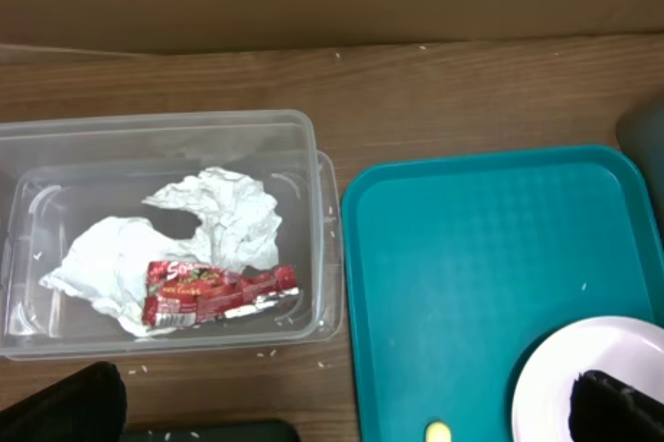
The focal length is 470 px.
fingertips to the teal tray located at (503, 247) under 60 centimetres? Yes
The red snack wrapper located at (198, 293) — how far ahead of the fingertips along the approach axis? 27.4 centimetres
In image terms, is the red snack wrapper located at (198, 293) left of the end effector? Yes
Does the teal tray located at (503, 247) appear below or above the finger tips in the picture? Above
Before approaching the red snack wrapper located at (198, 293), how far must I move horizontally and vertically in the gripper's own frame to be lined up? Left 13.5 centimetres, then down 16.8 centimetres
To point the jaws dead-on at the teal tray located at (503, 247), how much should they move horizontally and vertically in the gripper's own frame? Right 15.0 centimetres, then down 15.4 centimetres
